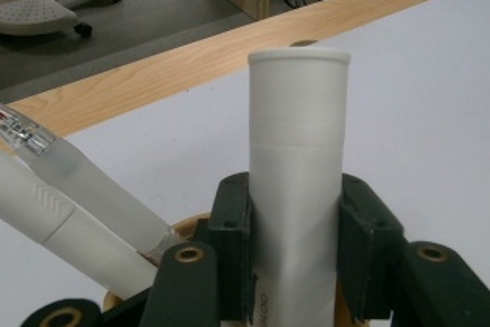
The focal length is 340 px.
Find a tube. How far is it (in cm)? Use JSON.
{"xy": [297, 198], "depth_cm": 8.3}
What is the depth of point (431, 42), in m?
0.330
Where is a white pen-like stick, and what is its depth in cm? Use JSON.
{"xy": [25, 209], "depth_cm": 7.8}
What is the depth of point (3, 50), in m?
1.411
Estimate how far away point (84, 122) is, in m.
0.288
